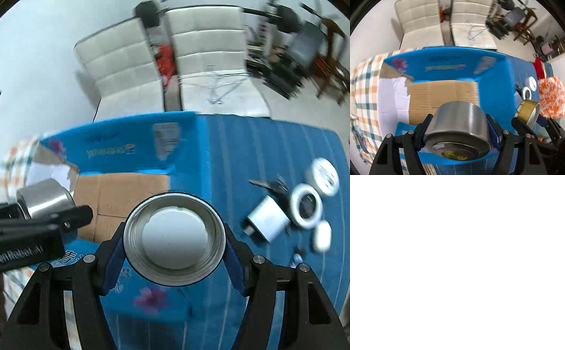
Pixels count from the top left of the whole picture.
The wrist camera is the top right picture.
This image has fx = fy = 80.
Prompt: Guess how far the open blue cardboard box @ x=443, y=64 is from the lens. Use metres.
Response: 0.218 m

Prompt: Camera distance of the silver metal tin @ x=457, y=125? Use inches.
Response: 2.7 in

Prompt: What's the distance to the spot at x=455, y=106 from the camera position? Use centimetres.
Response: 9.2 cm

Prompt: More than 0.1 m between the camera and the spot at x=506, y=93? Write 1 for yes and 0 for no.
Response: 1

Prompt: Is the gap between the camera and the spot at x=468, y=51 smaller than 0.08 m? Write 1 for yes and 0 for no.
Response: 0

